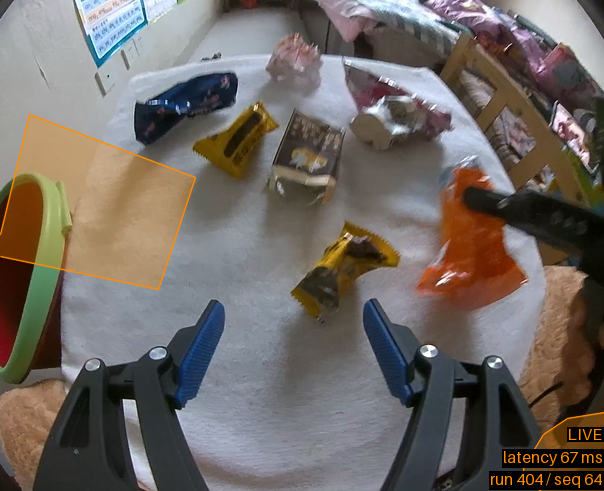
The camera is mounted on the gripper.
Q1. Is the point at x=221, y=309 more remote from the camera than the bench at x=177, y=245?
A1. nope

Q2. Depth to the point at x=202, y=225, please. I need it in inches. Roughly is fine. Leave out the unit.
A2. 7

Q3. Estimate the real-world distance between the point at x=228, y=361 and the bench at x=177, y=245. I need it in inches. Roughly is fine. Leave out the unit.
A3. 4

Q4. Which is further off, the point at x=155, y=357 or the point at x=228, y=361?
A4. point at x=228, y=361

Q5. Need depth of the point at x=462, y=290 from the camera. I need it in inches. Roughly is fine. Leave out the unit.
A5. 6

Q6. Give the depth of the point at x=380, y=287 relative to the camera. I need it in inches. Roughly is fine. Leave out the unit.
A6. 7

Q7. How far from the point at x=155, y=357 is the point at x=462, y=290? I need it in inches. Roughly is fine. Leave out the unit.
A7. 7

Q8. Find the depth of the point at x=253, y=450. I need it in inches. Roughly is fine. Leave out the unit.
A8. 5

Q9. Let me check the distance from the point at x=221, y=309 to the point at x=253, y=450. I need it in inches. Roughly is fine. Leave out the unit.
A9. 4

